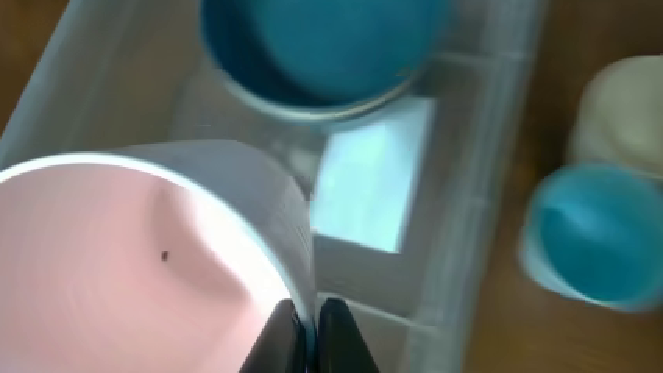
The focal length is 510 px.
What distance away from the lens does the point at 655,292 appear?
0.268m

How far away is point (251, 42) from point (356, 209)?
146 mm

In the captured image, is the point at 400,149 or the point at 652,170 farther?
the point at 400,149

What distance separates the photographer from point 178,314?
16.1 cm

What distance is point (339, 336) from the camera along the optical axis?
0.079 meters

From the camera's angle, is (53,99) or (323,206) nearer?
(53,99)

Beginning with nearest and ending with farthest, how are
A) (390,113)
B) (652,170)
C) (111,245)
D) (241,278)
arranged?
1. (111,245)
2. (241,278)
3. (652,170)
4. (390,113)

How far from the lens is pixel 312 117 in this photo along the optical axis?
12.25 inches

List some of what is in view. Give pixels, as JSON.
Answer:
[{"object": "container", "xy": [475, 111]}]

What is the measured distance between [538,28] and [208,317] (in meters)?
0.348

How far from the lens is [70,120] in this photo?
0.321 metres

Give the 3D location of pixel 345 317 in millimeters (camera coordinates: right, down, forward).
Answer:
(2, 22, 86)

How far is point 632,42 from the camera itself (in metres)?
0.382

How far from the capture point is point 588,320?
342 millimetres

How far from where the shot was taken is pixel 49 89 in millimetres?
298

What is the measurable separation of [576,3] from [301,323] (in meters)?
0.405

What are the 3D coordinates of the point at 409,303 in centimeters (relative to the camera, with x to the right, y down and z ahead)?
(5.3, 8.0, 35.7)

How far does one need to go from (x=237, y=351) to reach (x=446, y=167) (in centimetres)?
25.2
